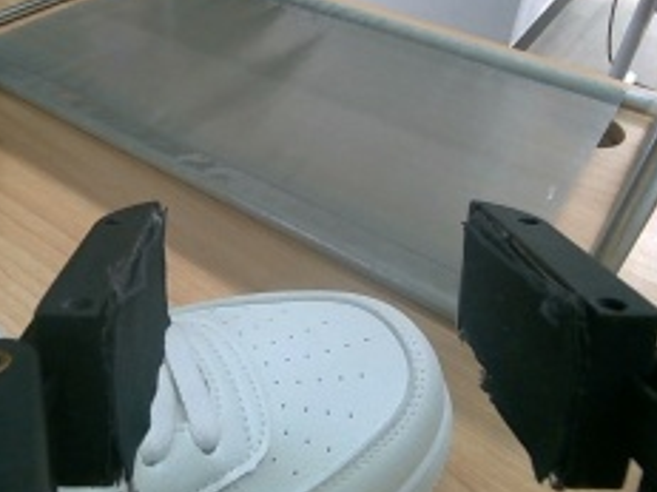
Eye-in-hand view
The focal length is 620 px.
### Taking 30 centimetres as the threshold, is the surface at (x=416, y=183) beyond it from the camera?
Yes

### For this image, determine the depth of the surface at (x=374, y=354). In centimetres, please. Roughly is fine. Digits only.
21

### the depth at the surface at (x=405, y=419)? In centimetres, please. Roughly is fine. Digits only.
20

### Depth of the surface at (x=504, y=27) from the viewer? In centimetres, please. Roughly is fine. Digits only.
174

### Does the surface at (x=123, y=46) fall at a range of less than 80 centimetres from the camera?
Yes

